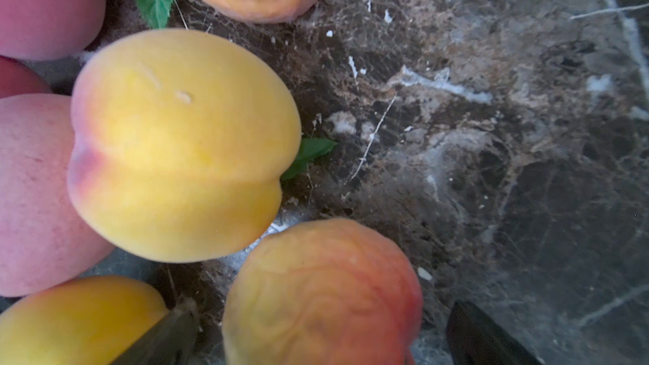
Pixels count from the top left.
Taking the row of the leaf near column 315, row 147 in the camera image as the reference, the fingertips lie below it.
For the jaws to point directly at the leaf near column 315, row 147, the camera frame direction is up.
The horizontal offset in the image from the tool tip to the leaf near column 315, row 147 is 0.005 meters to the left.
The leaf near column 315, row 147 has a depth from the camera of 0.129 meters.
